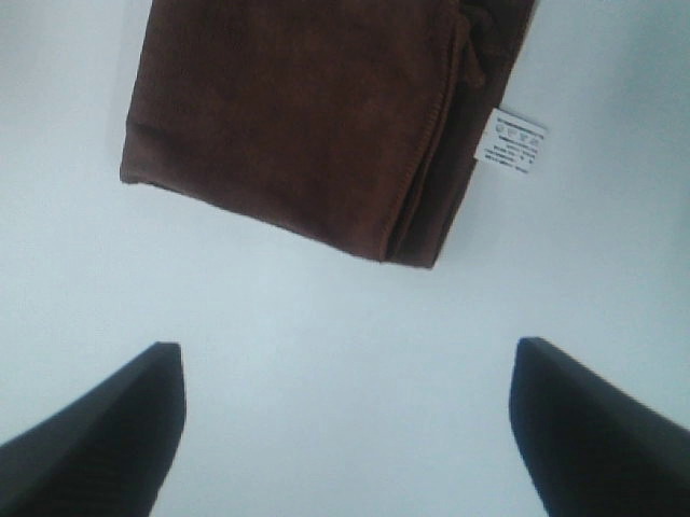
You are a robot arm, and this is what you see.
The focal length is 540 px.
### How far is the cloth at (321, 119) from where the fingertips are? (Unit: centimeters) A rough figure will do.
I estimate 17cm.

